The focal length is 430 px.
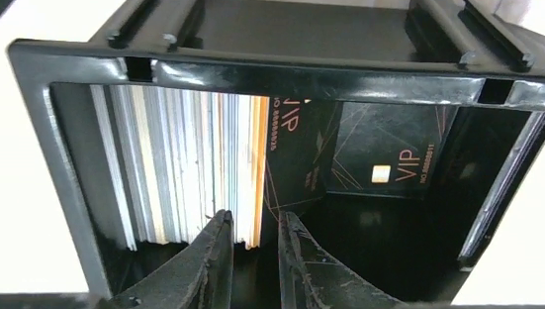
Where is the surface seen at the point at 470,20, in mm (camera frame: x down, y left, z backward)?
(-43, -63, -140)

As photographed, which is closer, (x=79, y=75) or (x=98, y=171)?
(x=79, y=75)

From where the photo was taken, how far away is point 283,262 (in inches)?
3.85

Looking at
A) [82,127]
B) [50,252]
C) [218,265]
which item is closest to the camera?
[218,265]

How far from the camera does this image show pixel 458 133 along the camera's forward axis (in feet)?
0.64

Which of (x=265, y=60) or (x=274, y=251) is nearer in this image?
(x=265, y=60)

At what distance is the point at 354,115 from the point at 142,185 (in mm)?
99

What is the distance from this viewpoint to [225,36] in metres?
0.13

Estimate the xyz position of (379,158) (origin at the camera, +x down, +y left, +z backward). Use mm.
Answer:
(2, -52, -213)

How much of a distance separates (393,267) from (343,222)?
0.104ft

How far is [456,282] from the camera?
0.19 metres

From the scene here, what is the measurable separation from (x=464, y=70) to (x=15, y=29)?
18.1 cm

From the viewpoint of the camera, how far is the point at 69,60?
10.5 centimetres

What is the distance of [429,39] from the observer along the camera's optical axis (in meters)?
0.14

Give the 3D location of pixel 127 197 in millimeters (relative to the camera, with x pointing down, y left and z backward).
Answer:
(17, 57, -164)

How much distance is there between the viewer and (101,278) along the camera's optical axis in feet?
0.53

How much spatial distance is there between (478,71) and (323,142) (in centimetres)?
9.3

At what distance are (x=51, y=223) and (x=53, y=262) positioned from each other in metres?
0.04

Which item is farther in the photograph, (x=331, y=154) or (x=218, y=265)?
(x=331, y=154)

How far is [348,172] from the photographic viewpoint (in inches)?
8.58

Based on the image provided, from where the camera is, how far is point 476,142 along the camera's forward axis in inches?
7.06

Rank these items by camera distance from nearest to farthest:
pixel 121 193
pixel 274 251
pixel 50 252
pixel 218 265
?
pixel 218 265, pixel 121 193, pixel 274 251, pixel 50 252

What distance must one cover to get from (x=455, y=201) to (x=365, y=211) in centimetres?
4.3
